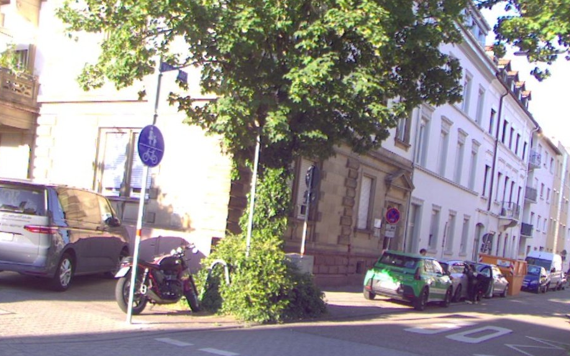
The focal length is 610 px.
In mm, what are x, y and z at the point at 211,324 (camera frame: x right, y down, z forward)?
(-1189, 2262, 9665)

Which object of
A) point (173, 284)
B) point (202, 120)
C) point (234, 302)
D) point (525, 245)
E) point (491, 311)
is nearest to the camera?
point (173, 284)

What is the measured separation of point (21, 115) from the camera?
21443 mm

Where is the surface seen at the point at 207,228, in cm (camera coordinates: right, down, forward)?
(-196, 124, 1542)

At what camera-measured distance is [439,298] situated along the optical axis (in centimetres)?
1854

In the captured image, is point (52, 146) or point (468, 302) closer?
point (52, 146)

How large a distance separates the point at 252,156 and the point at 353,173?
9.35 m

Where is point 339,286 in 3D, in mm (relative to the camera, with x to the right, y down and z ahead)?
(1847, 3544, 20506)

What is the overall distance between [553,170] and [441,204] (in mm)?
33805

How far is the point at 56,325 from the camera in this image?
26.0 ft

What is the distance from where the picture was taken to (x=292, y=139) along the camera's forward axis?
11482mm

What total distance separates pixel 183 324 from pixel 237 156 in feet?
13.2

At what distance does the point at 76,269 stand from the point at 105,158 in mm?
7004

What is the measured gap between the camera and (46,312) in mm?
8729

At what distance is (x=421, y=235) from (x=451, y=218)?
5230 millimetres

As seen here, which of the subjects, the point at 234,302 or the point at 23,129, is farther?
the point at 23,129

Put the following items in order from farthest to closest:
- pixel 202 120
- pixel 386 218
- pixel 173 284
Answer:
1. pixel 386 218
2. pixel 202 120
3. pixel 173 284

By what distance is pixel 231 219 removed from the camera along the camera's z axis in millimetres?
15315

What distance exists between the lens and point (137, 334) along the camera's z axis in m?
8.03

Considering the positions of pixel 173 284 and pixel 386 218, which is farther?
pixel 386 218

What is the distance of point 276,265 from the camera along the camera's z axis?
11.2 meters

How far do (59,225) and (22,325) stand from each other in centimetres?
322

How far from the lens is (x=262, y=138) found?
12.8 meters
